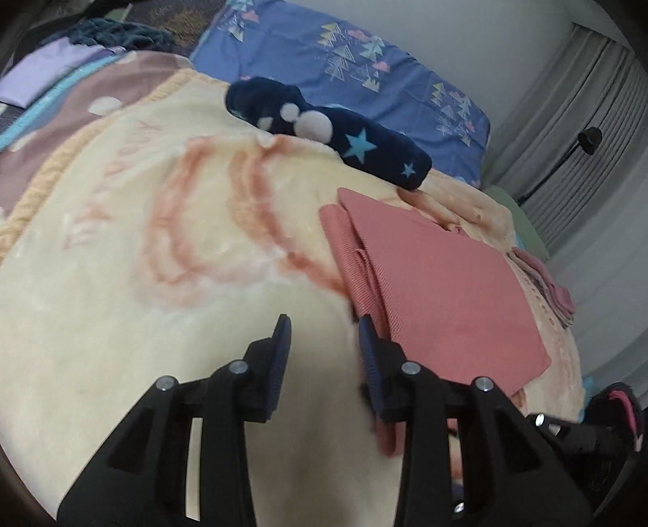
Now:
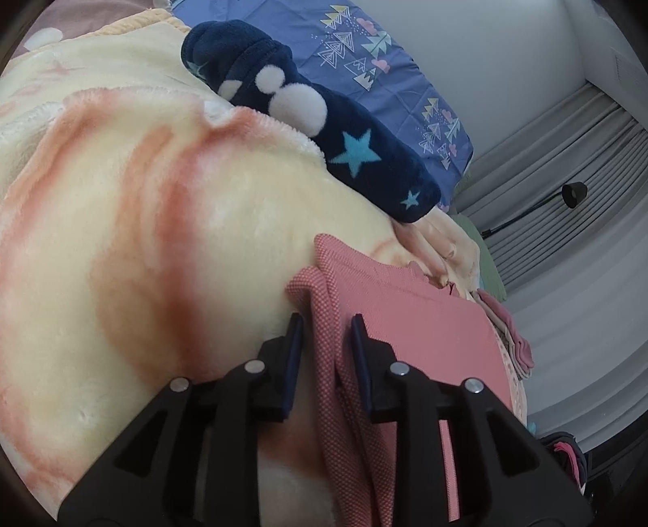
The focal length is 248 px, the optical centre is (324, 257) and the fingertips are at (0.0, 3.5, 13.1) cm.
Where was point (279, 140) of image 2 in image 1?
[305, 149]
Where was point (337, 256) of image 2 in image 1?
[353, 198]
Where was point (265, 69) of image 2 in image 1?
[284, 106]
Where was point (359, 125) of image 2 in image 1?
[356, 127]
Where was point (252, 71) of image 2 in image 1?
[277, 109]
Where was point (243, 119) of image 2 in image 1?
[280, 141]
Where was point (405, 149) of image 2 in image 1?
[394, 135]
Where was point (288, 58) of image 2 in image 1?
[298, 95]
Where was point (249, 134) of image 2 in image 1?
[286, 149]
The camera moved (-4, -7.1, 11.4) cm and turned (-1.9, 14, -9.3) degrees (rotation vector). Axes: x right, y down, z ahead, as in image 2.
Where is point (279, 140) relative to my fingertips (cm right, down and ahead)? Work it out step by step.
Same point in image 1: (305, 149)
Lens distortion: too large to triangulate
Estimated depth: about 17.6 cm
Right of the camera: about -3.5 cm
Down from the camera: about -9.1 cm
From the fingertips = (right, down, depth) - fingertips = (-3.5, -9.1, 17.6) - (0.0, 3.5, 13.1) = (-3.5, -12.6, 4.5) cm
Between the fingers? no
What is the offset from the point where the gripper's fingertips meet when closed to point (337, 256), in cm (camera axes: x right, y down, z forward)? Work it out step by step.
Same point in image 1: (353, 198)
Lens distortion: small
With the camera's turn undone = (353, 198) rotated by (1.9, -14, 9.3) degrees = (302, 190)
Shift in y = 190 - 256 = -66 px
Pixels from centre = 190 - 257 = -67 px
Depth = (focal length * move down - pixels from centre * move ahead) / shift = (248 * (-7.1) - (-67) * 11.4) / (-66) = (-1760.8 - (-763.8)) / (-66) = -997 / (-66) = 15.1 cm
Right of the camera = (x - centre x) * depth / focal length = (337 - 324) * 15.1 / 248 = 0.8 cm
Down from the camera = (y - centre y) * depth / focal length = (256 - 257) * 15.1 / 248 = -0.1 cm
From the fingertips = (right, down, depth) - fingertips = (0.8, -0.1, 15.1) - (0.0, 3.5, 13.1) = (0.8, -3.6, 2.0) cm
Between the fingers? no
